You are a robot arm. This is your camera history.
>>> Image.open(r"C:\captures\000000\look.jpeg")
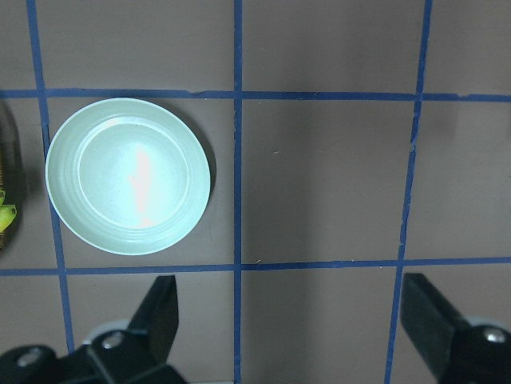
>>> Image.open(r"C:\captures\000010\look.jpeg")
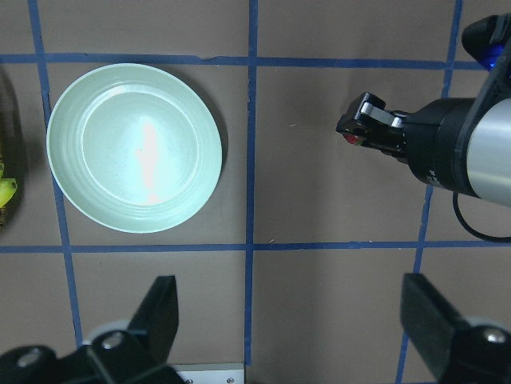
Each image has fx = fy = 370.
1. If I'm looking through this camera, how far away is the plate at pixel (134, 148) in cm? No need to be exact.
45 centimetres.
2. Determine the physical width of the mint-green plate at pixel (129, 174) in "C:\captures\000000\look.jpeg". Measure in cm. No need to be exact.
Somewhere near 20 centimetres.
